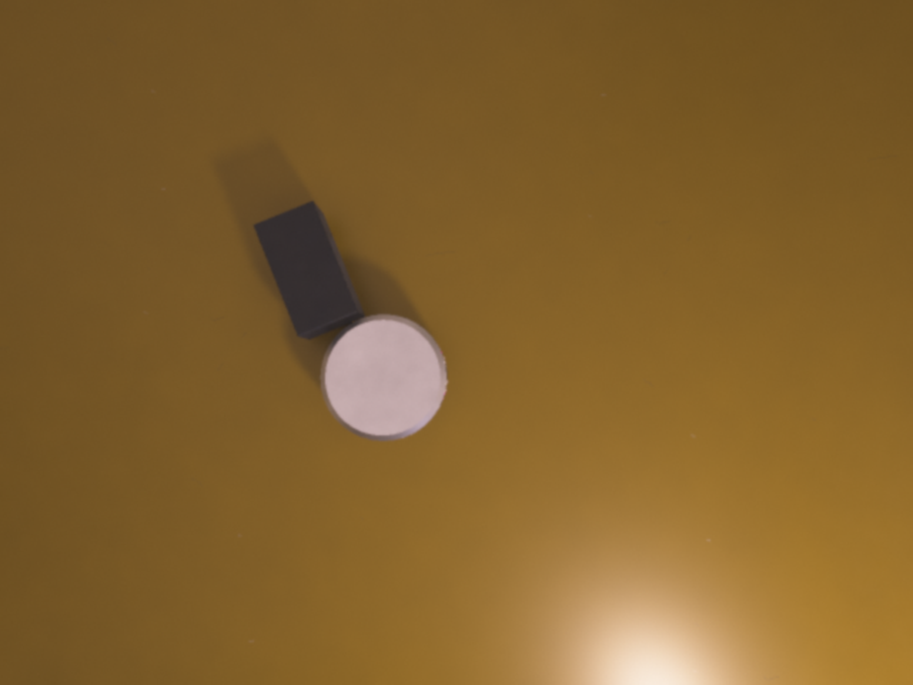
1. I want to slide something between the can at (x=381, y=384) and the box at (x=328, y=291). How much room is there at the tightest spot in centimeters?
0.5 cm
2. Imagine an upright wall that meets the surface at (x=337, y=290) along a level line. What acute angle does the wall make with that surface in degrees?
90 degrees
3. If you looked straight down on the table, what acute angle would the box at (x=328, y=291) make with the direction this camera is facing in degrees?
19 degrees
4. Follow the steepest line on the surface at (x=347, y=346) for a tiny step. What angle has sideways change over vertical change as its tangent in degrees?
89 degrees
